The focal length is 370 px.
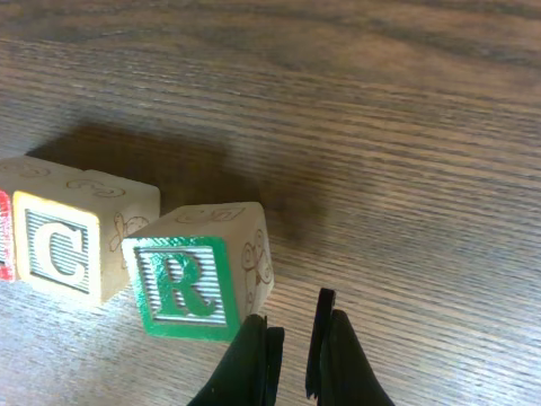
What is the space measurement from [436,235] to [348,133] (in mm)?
38

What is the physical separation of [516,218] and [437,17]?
0.055 m

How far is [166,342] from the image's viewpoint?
0.143 metres

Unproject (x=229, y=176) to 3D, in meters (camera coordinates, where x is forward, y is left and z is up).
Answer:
(0.115, 0.013, 0.008)

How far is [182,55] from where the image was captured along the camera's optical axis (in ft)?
0.354

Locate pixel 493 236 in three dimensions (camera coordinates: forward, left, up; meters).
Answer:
(0.098, -0.060, -0.009)

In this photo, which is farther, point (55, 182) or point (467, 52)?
point (55, 182)

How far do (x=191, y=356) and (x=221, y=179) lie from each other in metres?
0.073

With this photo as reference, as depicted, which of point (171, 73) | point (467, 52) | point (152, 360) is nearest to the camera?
point (467, 52)

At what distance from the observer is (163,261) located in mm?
94

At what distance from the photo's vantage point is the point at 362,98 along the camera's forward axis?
0.320 ft

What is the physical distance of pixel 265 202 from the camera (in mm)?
114

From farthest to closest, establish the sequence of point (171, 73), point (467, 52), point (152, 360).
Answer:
1. point (152, 360)
2. point (171, 73)
3. point (467, 52)

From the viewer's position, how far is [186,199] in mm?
121

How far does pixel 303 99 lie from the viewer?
4.01 inches

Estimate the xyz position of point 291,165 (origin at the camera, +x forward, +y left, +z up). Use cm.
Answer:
(10.8, -0.6, 1.1)

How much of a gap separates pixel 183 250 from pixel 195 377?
0.254ft

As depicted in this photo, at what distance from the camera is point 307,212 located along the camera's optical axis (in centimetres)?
11.1

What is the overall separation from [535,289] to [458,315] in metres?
0.021

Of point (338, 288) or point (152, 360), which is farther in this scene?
point (152, 360)

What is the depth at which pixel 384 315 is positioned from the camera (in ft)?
0.373

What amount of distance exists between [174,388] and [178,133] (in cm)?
10.4
